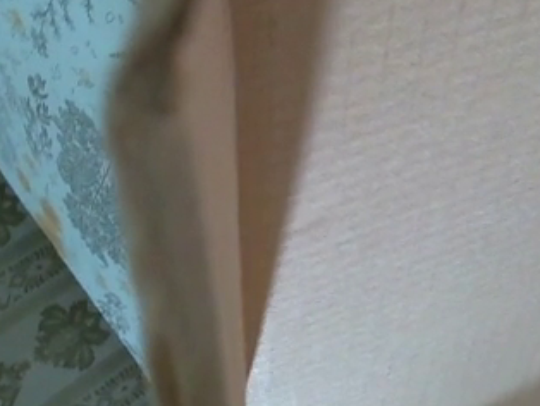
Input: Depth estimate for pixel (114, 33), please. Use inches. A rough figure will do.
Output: about 12in
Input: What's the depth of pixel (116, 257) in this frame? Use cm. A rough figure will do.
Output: about 45cm
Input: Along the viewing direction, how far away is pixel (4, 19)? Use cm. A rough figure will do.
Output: about 38cm
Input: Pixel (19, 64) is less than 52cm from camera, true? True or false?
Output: true
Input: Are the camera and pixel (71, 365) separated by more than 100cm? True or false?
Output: false
